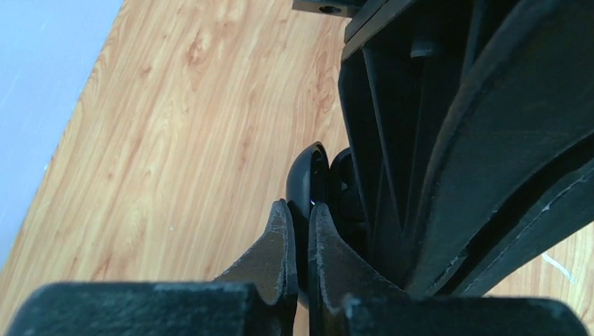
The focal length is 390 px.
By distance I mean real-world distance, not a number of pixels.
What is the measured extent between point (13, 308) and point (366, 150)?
0.51 meters

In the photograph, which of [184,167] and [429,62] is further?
[184,167]

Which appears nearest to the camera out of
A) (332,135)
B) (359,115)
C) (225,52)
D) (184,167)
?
(359,115)

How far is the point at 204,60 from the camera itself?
0.51m

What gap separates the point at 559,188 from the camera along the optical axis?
0.06 m

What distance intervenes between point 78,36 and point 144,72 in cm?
9.8

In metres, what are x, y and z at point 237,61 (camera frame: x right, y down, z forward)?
(-0.076, -0.137, 0.496)

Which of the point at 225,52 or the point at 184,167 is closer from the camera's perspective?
the point at 184,167

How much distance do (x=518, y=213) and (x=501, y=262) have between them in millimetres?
18

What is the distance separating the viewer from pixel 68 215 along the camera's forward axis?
474mm

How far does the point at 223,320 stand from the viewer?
0.03 metres

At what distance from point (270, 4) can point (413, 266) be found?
496 mm

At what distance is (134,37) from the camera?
0.55m

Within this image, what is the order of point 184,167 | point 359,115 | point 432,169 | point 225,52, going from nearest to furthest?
point 432,169, point 359,115, point 184,167, point 225,52

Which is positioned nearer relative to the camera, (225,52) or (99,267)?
(99,267)

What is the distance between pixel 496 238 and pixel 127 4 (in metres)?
0.63

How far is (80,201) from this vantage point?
47.7cm

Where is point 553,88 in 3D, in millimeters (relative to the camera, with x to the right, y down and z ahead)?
(29, -9, 42)

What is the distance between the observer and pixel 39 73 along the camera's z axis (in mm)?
475

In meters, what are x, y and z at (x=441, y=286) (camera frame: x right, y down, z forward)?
(0.035, 0.029, 0.093)

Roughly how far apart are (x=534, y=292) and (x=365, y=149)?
32.2 centimetres

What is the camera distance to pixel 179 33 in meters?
0.53

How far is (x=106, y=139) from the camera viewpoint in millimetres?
500
